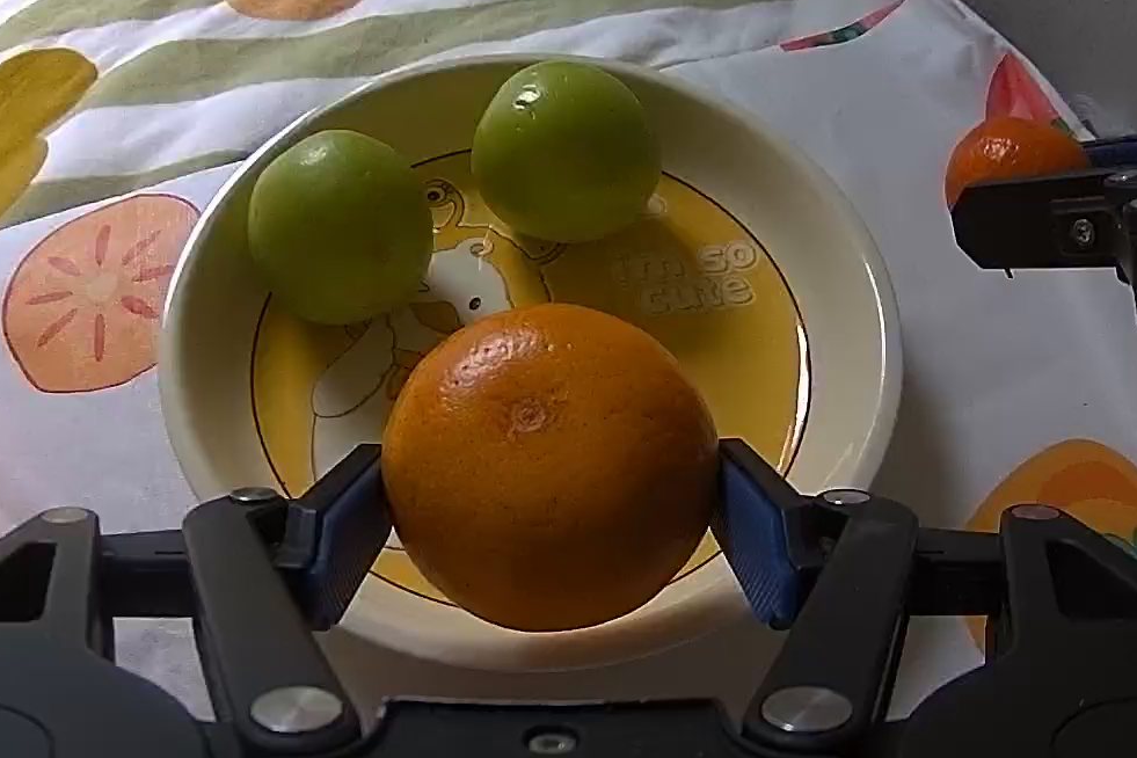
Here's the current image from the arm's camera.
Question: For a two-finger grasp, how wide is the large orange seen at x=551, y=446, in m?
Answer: To fit around the large orange seen at x=551, y=446, the fingers should spread 0.052 m.

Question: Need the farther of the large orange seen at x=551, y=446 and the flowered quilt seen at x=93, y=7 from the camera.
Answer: Of the pair the large orange seen at x=551, y=446 and the flowered quilt seen at x=93, y=7, the one farther out is the flowered quilt.

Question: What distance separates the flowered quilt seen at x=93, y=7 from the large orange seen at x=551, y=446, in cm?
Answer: The vector from the flowered quilt seen at x=93, y=7 to the large orange seen at x=551, y=446 has a length of 73.5 cm.

